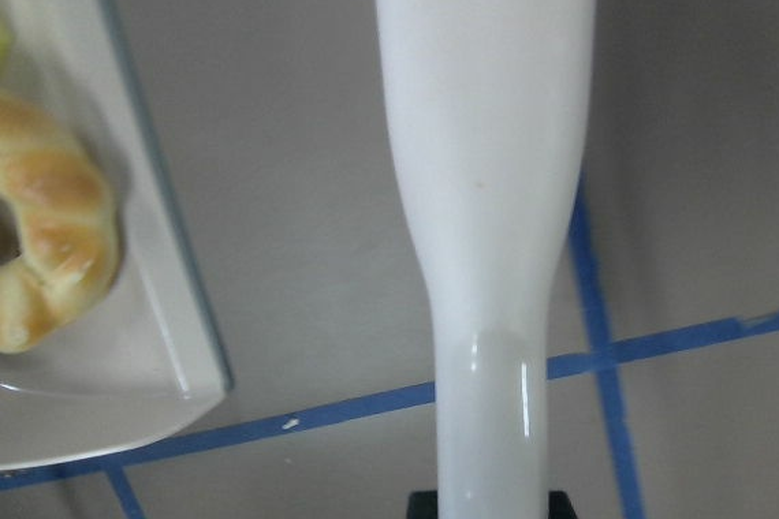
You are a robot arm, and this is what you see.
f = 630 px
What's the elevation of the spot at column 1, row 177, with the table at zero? 0.029 m
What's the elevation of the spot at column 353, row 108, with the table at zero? 0.000 m
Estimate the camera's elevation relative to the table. 0.247 m
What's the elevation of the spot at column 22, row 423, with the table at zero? 0.026 m
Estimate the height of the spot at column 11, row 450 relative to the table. 0.041 m
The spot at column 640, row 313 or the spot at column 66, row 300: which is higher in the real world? The spot at column 66, row 300
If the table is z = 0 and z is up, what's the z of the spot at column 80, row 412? 0.017 m
